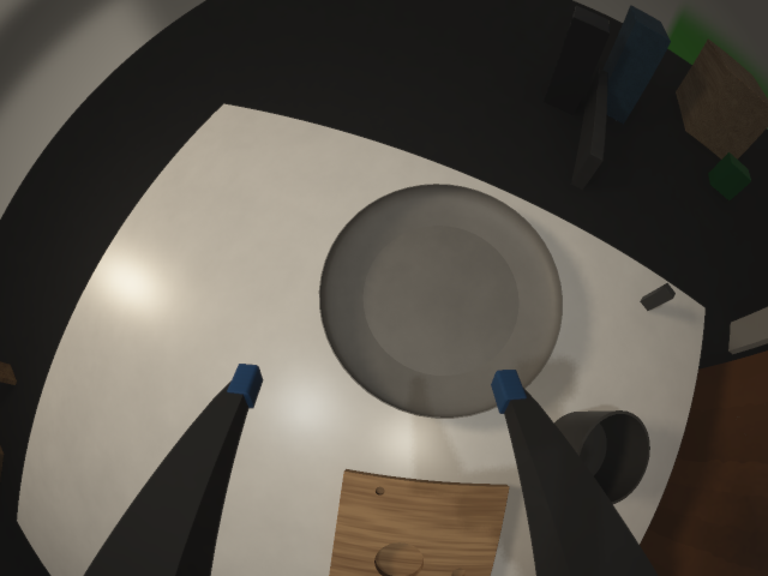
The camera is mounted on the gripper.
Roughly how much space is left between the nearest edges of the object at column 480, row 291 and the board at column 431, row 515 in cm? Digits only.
7.0
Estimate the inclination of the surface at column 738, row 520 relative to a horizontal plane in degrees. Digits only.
90
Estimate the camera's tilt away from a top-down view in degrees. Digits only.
20
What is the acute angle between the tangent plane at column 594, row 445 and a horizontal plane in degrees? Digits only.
0
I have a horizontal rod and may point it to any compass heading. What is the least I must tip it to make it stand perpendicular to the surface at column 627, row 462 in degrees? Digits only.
0
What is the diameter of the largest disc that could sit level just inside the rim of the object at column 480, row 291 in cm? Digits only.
26.2
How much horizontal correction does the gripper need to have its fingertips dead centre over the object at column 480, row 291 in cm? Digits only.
11.9
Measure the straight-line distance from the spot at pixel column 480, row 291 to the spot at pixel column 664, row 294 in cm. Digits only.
24.0
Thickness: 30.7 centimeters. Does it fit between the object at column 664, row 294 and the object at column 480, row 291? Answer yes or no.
no
